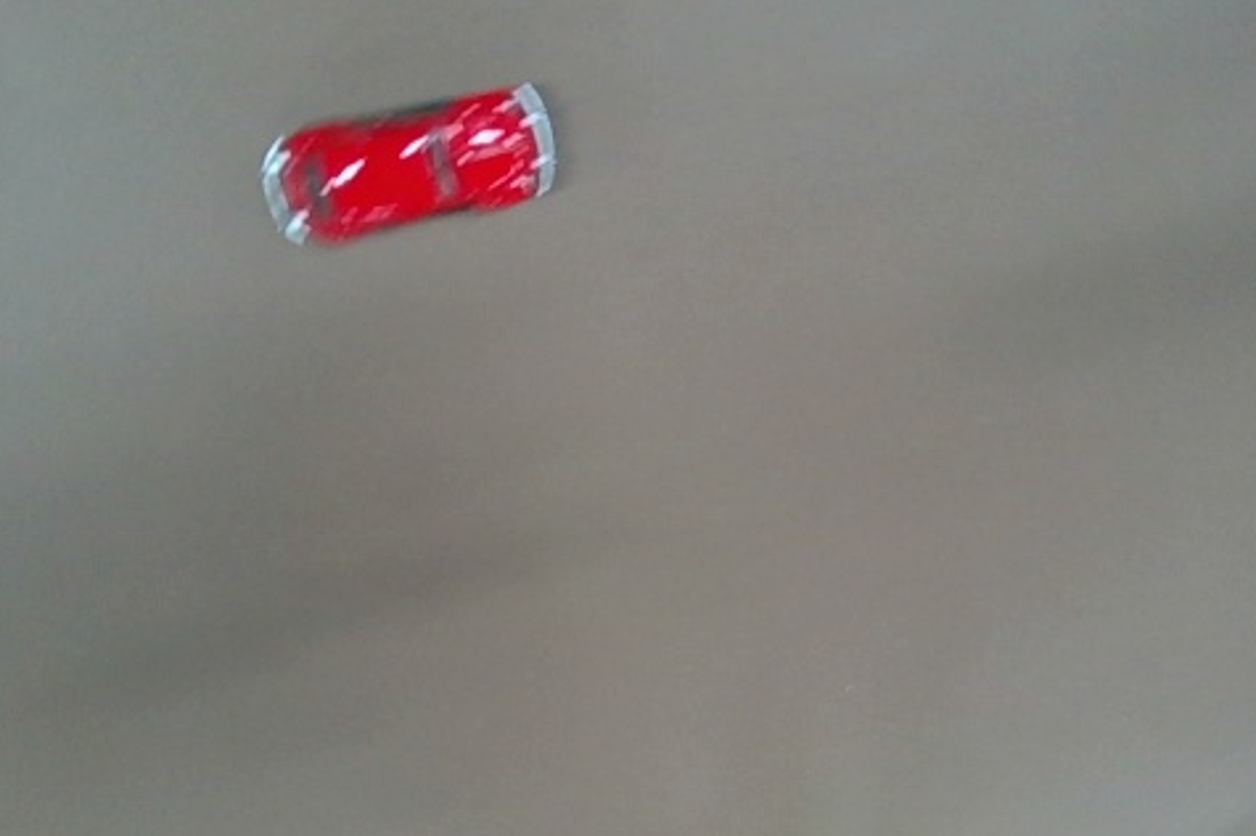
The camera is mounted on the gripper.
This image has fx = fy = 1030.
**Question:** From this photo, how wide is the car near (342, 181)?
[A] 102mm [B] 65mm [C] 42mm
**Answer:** [C]

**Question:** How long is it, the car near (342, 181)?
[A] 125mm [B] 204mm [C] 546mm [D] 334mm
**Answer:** [A]

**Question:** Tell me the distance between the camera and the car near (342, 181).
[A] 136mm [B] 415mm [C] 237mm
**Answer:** [B]

